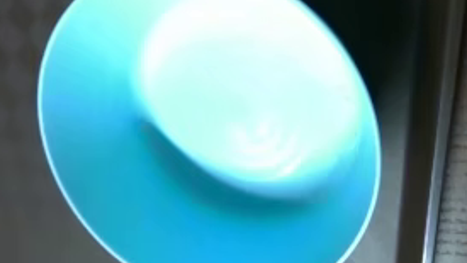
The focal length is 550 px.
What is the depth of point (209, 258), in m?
0.22
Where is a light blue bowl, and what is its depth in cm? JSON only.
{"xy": [226, 245], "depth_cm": 22.5}
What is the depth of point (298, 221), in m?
0.22
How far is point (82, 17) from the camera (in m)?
0.17
